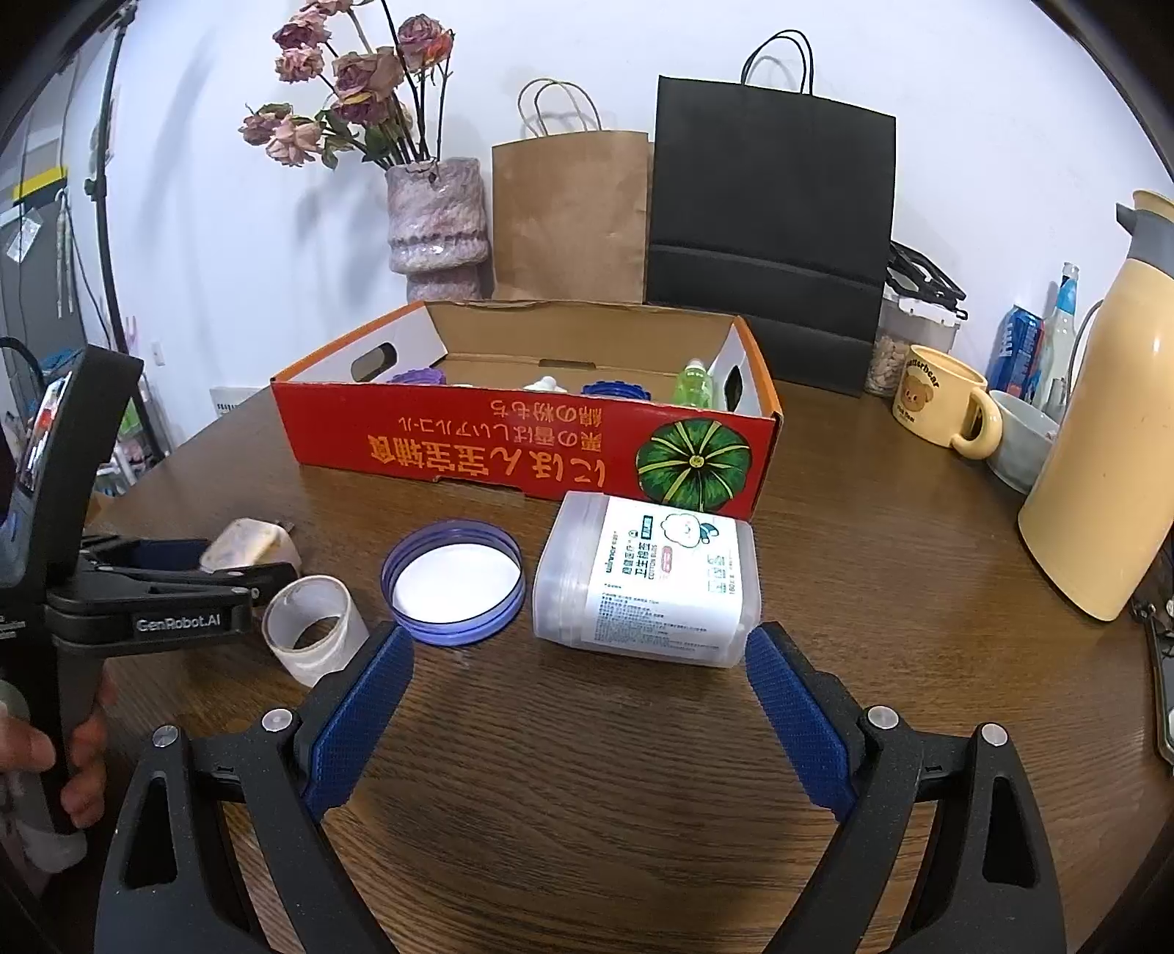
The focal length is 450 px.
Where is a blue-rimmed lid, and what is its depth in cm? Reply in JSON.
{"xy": [430, 538], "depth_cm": 22.1}
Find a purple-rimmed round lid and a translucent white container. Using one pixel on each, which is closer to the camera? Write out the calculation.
Purple-rimmed round lid: at (454, 581), depth ≈ 20.6 cm
Translucent white container: at (629, 577), depth ≈ 15.7 cm
Compare the depths: 15.7 < 20.6
Closer to the camera: translucent white container
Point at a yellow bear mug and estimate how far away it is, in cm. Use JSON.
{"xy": [939, 402], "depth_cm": 32.1}
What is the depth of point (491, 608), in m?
0.18
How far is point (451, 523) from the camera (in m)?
0.23
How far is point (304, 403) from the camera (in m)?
0.26
